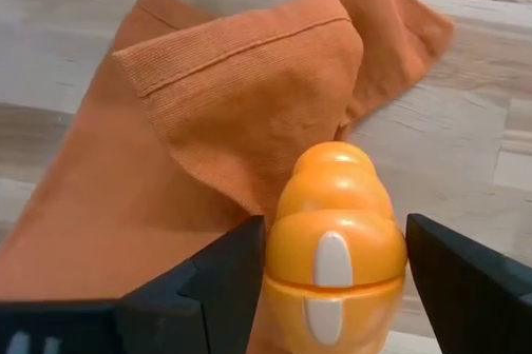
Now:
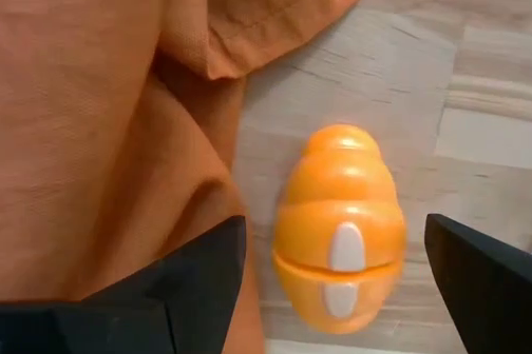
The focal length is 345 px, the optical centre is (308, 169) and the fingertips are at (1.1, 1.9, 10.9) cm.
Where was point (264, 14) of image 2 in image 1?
[368, 84]
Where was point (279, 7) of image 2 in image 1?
[377, 80]
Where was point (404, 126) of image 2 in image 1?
[471, 163]
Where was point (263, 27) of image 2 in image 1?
[366, 92]
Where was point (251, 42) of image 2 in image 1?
[359, 101]
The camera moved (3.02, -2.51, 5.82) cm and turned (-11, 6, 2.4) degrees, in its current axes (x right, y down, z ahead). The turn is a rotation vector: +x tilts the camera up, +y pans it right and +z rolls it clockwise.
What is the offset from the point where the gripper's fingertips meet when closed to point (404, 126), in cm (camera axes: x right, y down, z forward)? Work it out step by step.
In image 1: (471, 163)
Lens distortion: small
Corrected for the turn = (471, 163) rotated by (11, -6, -2.4) degrees = (430, 91)
Disparity in y = 91 - 126 = -35 px
Pixels from centre = 91 - 169 = -78 px
Depth = (focal length * move down - pixels from centre * move ahead) / disparity = (345 * (-2.51) - (-78) * 5.82) / (-35) = (-865.95 - (-453.96)) / (-35) = -411.99 / (-35) = 11.8 cm
Right of the camera = (x - centre x) * depth / focal length = (404 - 308) * 11.8 / 345 = 3.3 cm
Down from the camera = (y - centre y) * depth / focal length = (126 - 169) * 11.8 / 345 = -1.5 cm
Offset = (right, down, depth) - fingertips = (3.3, -1.5, 11.8) - (1.1, 1.9, 10.9) = (2.2, -3.4, 0.9) cm
Would closing now pinch that exact spot? no
